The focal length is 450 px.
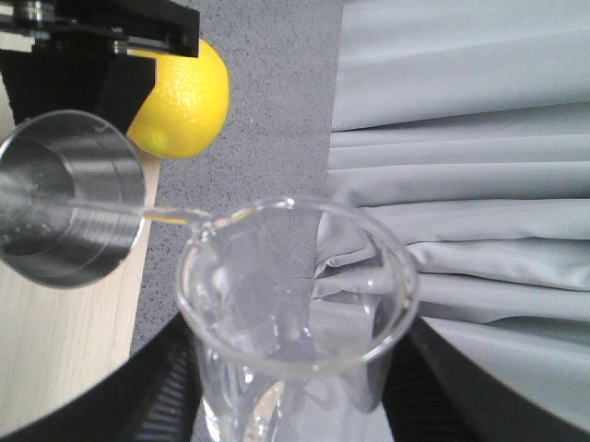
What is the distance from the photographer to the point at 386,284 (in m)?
0.131

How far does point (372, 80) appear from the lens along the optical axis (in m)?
0.614

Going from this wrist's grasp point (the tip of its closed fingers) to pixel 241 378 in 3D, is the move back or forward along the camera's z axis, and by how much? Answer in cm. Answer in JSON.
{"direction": "back", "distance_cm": 2.4}

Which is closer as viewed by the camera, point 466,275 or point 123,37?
point 123,37

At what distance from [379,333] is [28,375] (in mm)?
215

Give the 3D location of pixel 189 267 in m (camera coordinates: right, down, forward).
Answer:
(-0.020, 0.010, 0.083)

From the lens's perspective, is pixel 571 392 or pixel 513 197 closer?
pixel 571 392

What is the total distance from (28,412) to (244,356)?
0.227 m

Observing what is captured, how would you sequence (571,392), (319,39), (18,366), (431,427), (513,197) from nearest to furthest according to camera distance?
1. (431,427)
2. (18,366)
3. (571,392)
4. (513,197)
5. (319,39)

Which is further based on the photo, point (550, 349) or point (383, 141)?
point (383, 141)

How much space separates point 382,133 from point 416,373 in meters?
0.551

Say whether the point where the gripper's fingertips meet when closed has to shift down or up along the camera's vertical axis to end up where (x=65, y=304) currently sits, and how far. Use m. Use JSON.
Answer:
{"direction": "down", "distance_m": 0.021}

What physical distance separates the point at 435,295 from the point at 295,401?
457 mm

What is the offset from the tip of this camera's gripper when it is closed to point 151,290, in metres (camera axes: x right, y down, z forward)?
(-0.111, 0.028, 0.222)

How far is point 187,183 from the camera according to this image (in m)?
0.371

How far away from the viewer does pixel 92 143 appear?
12.5 centimetres

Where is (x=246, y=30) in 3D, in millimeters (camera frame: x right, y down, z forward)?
(-50, -175, 439)

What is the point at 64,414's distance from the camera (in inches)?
2.66

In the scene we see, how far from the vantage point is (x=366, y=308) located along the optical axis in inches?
4.57

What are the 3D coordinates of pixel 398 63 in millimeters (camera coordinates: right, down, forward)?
(133, -197, 603)

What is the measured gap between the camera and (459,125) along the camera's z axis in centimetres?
57.7

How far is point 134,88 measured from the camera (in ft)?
0.466

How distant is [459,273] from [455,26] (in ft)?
1.056

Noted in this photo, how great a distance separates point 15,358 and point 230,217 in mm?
208

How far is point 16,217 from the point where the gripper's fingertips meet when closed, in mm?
83

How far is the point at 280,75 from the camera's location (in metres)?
0.501

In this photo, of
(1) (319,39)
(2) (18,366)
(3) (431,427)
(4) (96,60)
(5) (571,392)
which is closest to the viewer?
(3) (431,427)
